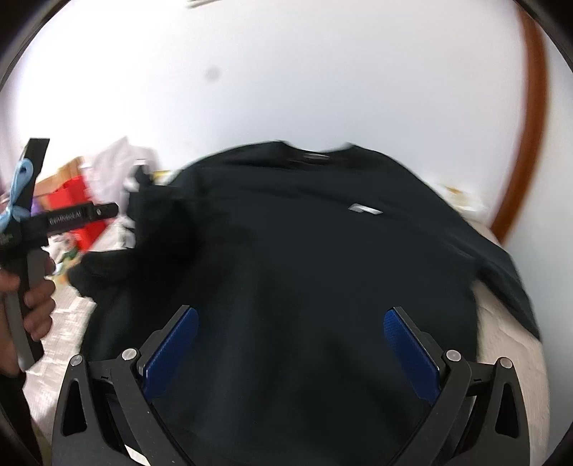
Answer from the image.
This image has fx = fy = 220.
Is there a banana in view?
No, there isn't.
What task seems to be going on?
Probably folding clothes
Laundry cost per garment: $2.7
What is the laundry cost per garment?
The laundry cost per garment is $2.7.
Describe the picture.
A black long-sleeved garment lies spread out on a light surface, with blue-padded black gripper jaws in front and a hand holding a black device at the left.
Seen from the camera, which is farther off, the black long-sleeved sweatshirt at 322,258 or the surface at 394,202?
surface at 394,202
